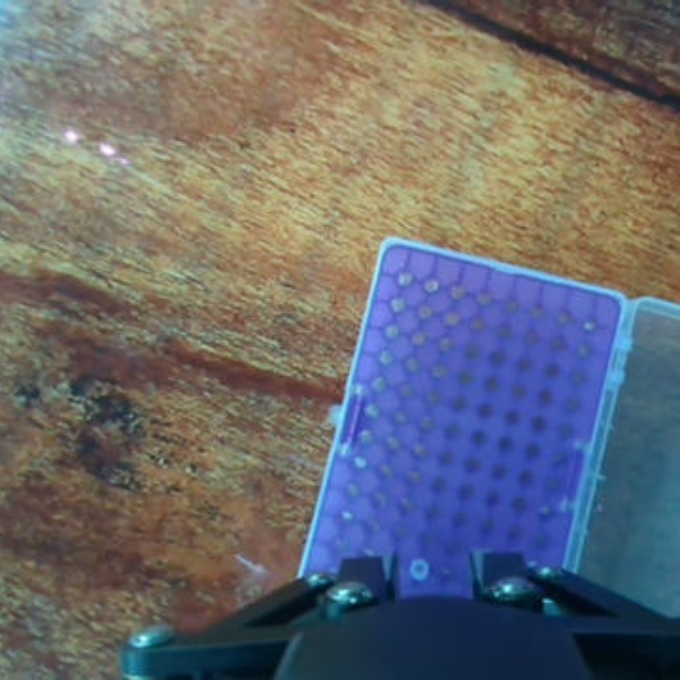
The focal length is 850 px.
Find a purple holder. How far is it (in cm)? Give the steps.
Pixel: (471, 422)
Edge pixels: (344, 402), (586, 463)
Span in pixels = sqrt((586 - 344)^2 + (463 - 402)^2) = 250 px
Physical span: about 8.0 cm
Distance = focal length * physical span / span in pixels = 850 * 8.0 / 250 = 27.2 cm
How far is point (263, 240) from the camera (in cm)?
32.5
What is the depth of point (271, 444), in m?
0.32
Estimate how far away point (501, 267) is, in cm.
27.8
